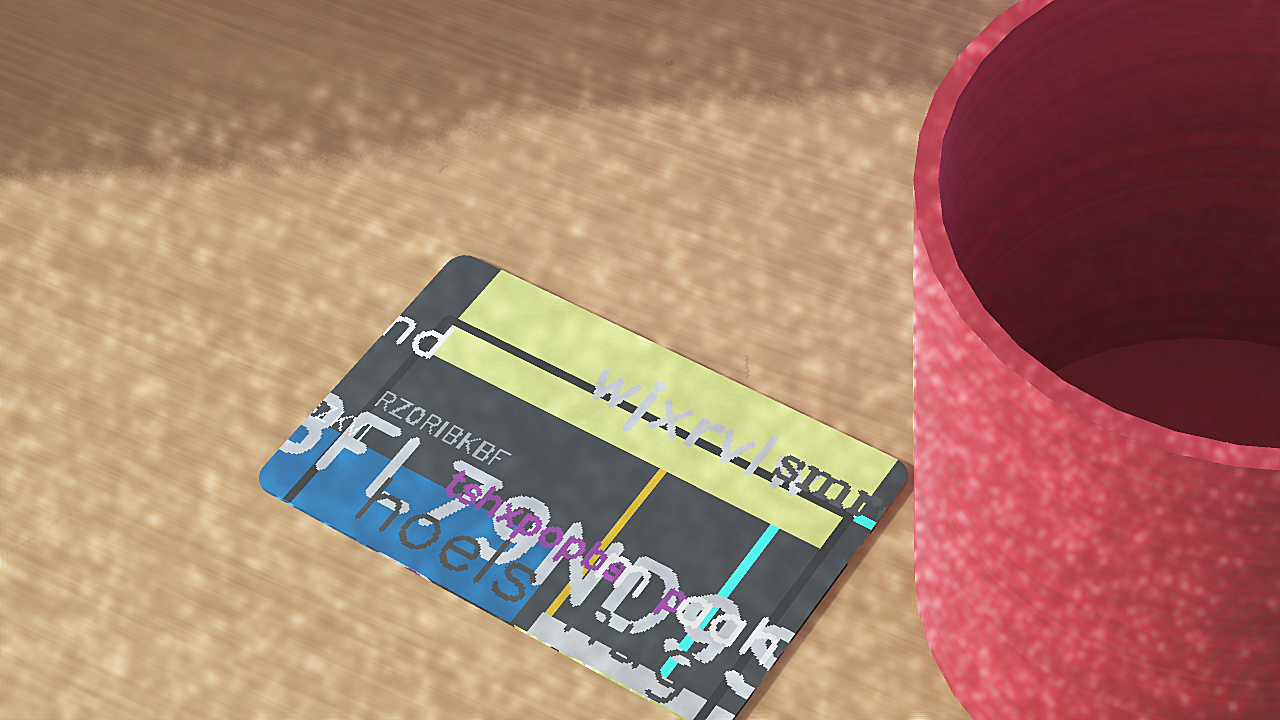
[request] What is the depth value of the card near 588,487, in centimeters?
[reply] 39.7 cm, roughly.
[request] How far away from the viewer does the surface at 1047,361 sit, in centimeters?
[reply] The camera is 39.6 cm from the surface at 1047,361.
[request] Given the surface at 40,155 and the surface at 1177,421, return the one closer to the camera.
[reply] The surface at 1177,421 sits closer.
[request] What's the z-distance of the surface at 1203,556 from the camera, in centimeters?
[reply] I'd estimate 30.3 cm.
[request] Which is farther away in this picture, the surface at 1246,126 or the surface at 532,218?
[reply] My answer is the surface at 532,218.
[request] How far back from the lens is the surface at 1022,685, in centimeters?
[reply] Roughly 34.7 cm.
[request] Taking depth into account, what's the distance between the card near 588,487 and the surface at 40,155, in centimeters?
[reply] Approximately 12.2 cm.
